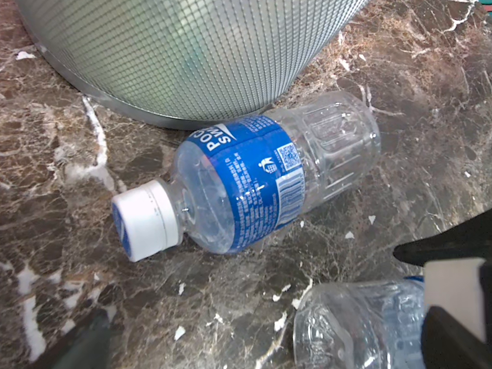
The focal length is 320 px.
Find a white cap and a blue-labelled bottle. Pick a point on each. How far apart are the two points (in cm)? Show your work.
White cap: pixel (143, 208), depth ≈ 14.3 cm
Blue-labelled bottle: pixel (255, 169), depth ≈ 15.6 cm
Gap in the image plane ≈ 5.1 cm
Depth gap = 15.6 − 14.3 = 1.3 cm
Straight-line distance = √(gap in the image plane² + depth gap²) = √(5.1² + 1.3²) = 5.3 cm
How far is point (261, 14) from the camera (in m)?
0.14
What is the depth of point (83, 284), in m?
0.16
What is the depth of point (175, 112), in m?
0.20
